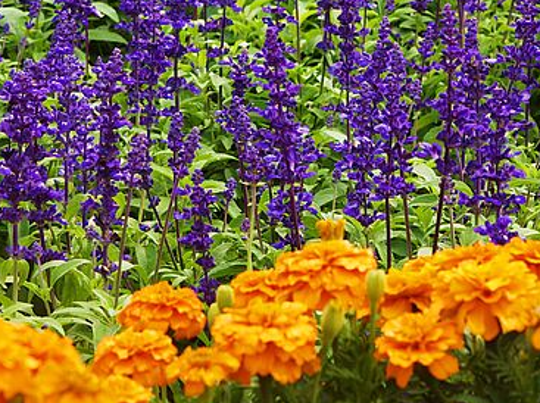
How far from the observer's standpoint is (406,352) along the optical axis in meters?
3.25

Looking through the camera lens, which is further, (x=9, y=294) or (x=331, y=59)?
(x=331, y=59)

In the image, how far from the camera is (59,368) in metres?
2.74

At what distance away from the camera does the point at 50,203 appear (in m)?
5.38

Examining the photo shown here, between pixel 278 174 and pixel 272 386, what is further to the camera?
pixel 278 174

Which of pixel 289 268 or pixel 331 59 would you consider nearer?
pixel 289 268

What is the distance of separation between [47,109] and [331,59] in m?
1.73

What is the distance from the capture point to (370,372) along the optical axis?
3.51m

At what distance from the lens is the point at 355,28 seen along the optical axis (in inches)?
272

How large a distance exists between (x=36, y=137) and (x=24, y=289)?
88 centimetres

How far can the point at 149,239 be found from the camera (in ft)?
19.1

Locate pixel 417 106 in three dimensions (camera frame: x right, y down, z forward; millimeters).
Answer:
(640, -413, 6479)

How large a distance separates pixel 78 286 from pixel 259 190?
934mm

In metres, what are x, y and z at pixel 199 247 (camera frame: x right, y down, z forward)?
(-0.23, 0.15, 4.95)

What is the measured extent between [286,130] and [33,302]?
54.3 inches

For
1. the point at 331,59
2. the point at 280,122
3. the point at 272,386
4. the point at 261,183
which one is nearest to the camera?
the point at 272,386

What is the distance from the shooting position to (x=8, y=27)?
688cm

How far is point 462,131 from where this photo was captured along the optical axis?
529cm

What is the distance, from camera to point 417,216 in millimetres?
5815

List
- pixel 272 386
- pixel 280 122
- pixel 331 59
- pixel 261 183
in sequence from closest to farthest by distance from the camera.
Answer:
1. pixel 272 386
2. pixel 280 122
3. pixel 261 183
4. pixel 331 59

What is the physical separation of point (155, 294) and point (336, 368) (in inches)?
18.6

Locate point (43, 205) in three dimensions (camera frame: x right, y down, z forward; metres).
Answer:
(-0.75, 0.01, 4.94)

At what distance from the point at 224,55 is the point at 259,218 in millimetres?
1398
